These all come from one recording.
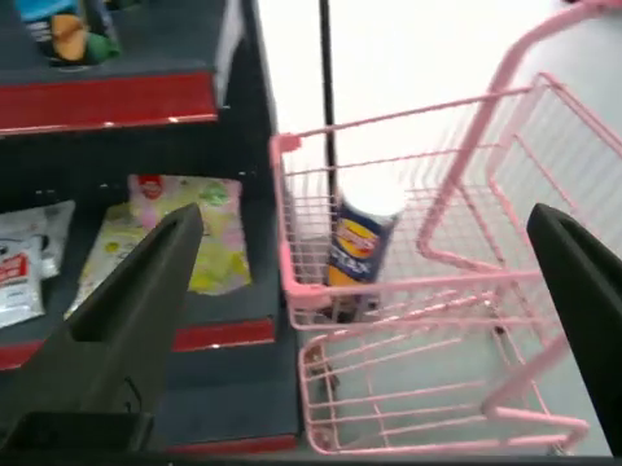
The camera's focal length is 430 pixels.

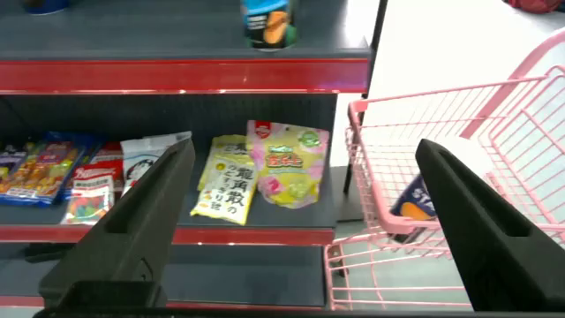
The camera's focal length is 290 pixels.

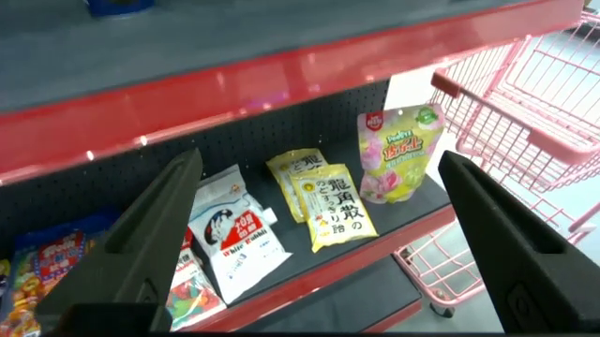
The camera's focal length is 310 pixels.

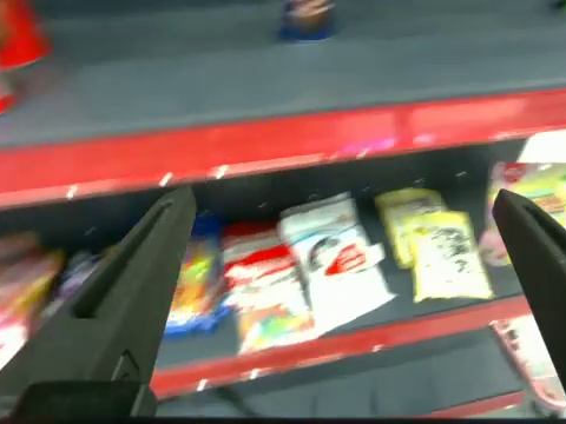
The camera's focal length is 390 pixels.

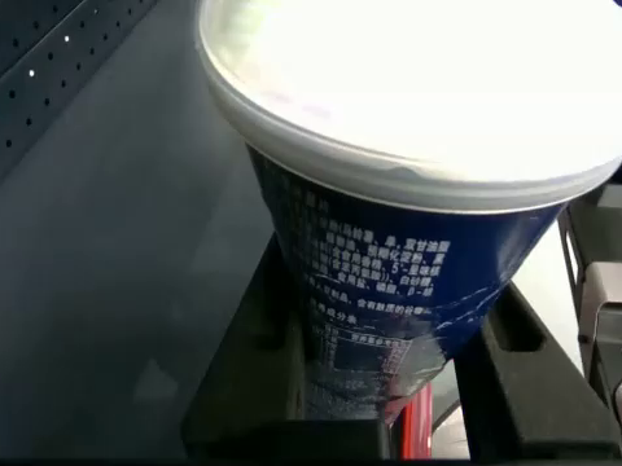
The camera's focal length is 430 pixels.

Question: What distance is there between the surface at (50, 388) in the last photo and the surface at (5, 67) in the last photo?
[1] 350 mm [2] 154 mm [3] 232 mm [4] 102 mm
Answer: [3] 232 mm

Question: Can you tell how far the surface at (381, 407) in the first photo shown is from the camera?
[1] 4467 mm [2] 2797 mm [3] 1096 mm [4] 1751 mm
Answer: [3] 1096 mm

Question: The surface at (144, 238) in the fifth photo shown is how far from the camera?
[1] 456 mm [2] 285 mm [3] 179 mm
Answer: [2] 285 mm

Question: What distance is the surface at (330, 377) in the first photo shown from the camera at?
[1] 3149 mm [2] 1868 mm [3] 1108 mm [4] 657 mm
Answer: [3] 1108 mm

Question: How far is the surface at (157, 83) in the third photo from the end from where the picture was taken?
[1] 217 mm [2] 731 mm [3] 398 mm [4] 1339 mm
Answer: [1] 217 mm

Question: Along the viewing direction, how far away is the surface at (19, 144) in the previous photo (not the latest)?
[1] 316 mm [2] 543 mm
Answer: [1] 316 mm

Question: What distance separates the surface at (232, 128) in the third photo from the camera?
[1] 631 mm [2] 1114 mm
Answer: [1] 631 mm

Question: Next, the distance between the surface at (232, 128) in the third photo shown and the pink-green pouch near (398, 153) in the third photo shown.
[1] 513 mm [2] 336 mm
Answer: [2] 336 mm

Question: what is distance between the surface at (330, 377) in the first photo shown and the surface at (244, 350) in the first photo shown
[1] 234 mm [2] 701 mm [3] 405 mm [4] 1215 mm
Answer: [1] 234 mm

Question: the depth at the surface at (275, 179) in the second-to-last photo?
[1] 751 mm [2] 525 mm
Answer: [1] 751 mm

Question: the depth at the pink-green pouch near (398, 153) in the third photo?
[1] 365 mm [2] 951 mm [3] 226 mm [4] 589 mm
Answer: [4] 589 mm

